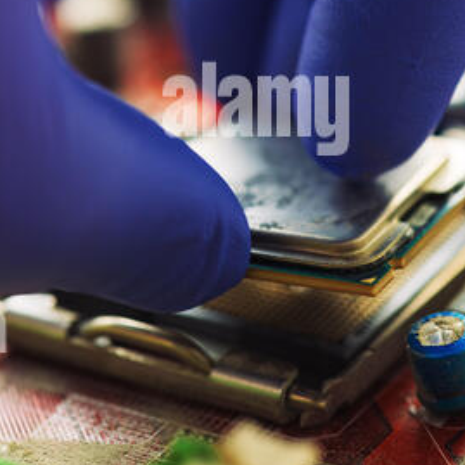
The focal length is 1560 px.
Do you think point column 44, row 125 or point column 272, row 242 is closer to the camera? point column 44, row 125
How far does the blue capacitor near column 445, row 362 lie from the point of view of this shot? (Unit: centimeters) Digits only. 17.6
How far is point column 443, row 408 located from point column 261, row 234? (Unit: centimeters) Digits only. 2.9
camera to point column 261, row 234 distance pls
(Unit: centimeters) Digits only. 18.4
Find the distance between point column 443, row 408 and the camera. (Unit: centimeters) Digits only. 18.0
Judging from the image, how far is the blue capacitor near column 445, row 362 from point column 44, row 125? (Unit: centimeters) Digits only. 5.4
